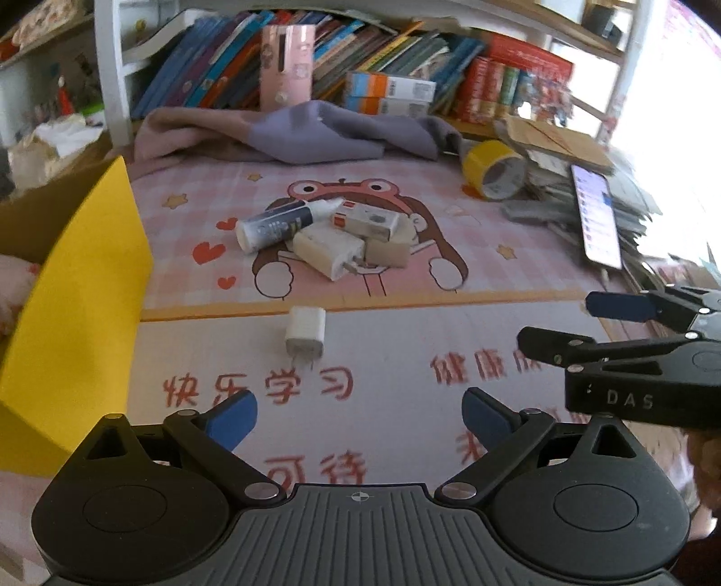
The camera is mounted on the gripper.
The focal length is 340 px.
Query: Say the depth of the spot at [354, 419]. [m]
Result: 0.213
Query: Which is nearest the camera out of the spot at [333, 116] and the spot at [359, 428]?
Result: spot at [359, 428]
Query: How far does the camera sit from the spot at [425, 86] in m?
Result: 0.474
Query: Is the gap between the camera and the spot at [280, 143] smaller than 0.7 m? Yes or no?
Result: yes
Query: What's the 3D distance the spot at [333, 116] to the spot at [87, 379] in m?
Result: 0.441
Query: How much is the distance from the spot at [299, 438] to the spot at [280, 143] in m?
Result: 0.370
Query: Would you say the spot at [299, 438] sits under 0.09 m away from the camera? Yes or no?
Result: no
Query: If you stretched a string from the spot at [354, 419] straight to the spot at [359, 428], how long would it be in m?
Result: 0.007
